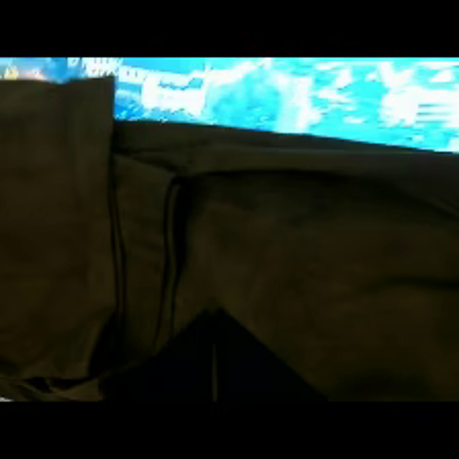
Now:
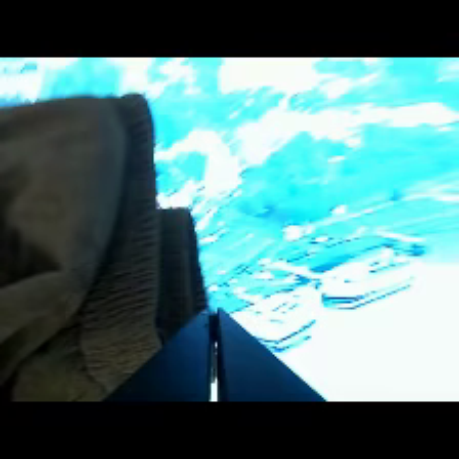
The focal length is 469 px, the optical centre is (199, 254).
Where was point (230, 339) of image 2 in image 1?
on the gripper
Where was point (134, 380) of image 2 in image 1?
on the gripper
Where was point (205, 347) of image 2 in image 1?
on the gripper
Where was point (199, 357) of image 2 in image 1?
on the gripper
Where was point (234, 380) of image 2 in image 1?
on the gripper
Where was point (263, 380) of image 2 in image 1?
on the gripper
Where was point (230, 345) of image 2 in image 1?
on the gripper
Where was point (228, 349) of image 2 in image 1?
on the gripper
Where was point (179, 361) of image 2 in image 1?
on the gripper
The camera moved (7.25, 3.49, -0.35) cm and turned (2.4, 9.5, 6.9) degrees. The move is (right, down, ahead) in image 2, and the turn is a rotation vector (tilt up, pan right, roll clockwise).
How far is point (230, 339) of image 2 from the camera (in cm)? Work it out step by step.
In image 1: it moves with the camera, so can't triangulate
Depth by eye ≈ 13.7 cm
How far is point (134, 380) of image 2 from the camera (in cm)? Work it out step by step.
In image 1: it moves with the camera, so can't triangulate
Depth by eye ≈ 11.0 cm
